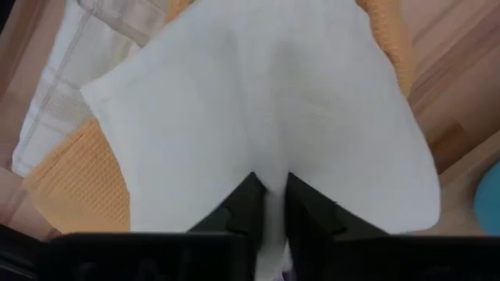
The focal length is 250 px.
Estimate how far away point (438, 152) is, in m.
0.223
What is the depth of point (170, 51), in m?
0.127
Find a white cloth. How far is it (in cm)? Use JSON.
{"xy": [258, 117], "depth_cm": 10.9}
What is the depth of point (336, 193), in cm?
13.1
